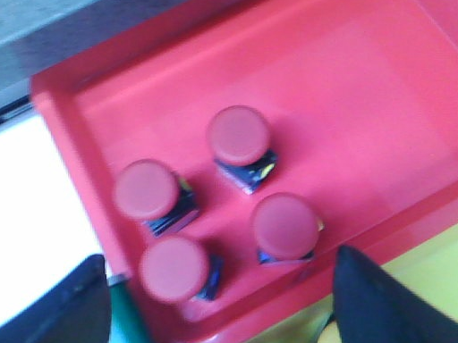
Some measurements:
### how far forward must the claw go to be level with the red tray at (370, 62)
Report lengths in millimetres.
approximately 258 millimetres

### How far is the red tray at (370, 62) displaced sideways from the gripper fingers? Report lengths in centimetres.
11.5 centimetres right

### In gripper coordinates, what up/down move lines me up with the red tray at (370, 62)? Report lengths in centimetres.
2.4 centimetres up

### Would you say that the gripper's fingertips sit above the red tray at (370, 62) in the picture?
no

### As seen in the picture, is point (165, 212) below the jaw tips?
no

